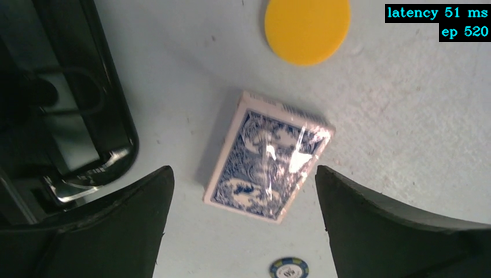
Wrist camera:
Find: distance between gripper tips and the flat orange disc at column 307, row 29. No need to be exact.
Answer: roughly 92 millimeters
